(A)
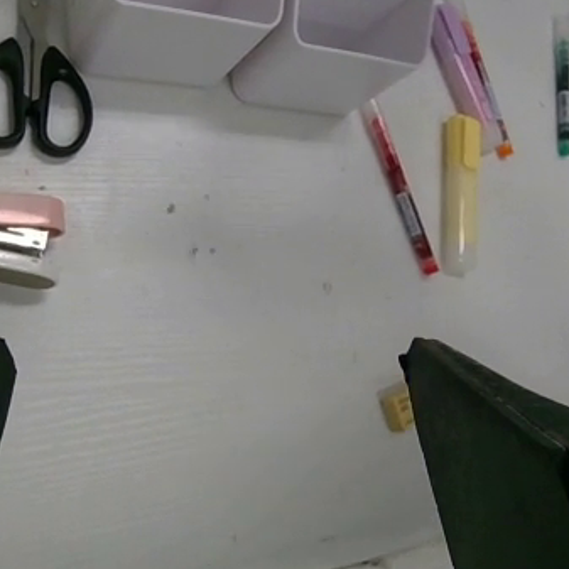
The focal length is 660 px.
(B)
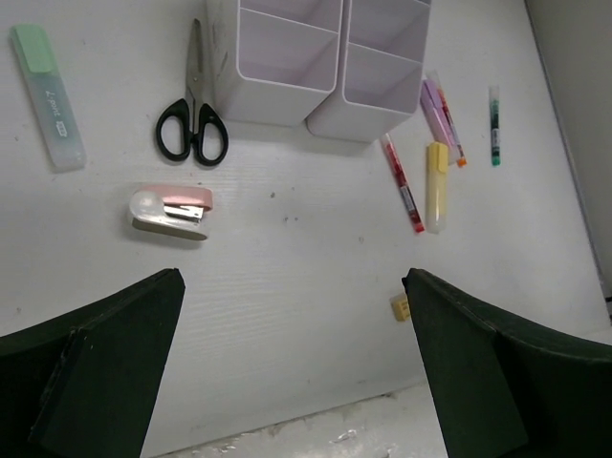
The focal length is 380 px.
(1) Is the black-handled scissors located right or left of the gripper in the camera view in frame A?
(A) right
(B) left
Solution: (B) left
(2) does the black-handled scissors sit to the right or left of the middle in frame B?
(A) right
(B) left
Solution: (B) left
